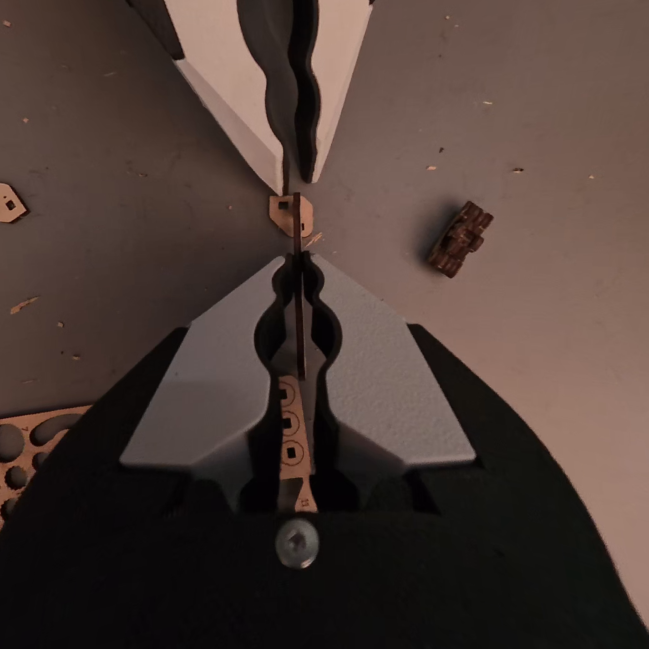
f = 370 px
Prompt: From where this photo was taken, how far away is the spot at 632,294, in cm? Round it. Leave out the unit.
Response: 17

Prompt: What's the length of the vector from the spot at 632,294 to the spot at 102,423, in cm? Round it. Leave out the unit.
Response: 20

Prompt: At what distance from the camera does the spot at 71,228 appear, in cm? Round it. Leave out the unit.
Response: 15

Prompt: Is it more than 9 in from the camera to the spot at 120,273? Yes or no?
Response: no

